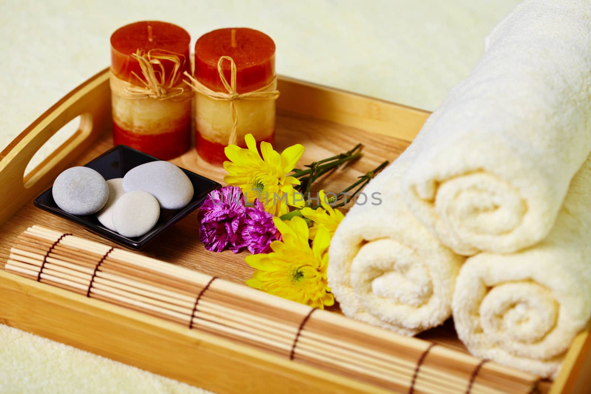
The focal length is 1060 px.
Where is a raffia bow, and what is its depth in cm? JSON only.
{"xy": [233, 92], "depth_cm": 77.3}
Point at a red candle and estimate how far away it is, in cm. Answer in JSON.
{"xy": [150, 88], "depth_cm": 78.5}
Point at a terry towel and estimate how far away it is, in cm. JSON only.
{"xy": [391, 263], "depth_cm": 63.4}
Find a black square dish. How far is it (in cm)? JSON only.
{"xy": [119, 169], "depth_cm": 77.7}
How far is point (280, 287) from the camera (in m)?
0.687
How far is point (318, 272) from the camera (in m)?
0.683
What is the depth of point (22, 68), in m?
1.025
